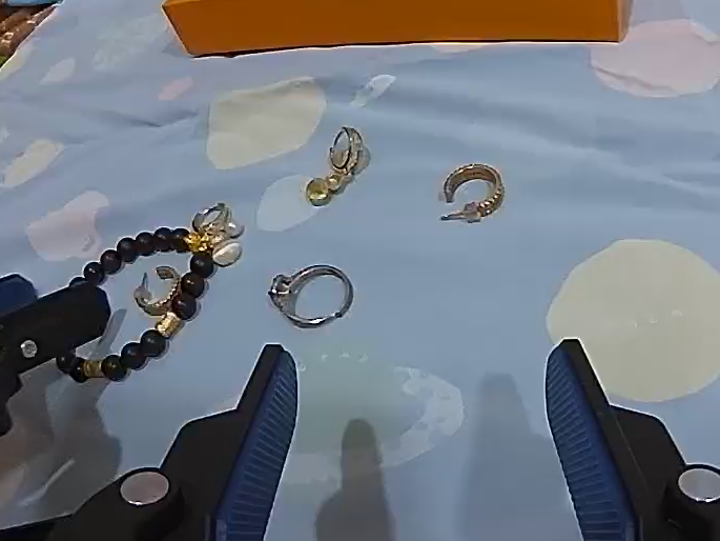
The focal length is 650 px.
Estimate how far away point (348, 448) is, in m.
0.151
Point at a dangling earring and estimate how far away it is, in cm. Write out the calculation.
Position in the image: (336, 167)
Edges: (318, 206), (361, 134)
Apparent size = √((361 - 318)² + (206 - 134)²) = 84 px
Actual size ≈ 2.9 cm
Depth = focal length · actual size / apparent size = 650 · 2.9 / 84 = 22.4 cm
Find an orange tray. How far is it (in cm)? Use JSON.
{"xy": [396, 11], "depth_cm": 24.5}
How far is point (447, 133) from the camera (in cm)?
21.4
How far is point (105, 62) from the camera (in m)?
0.336
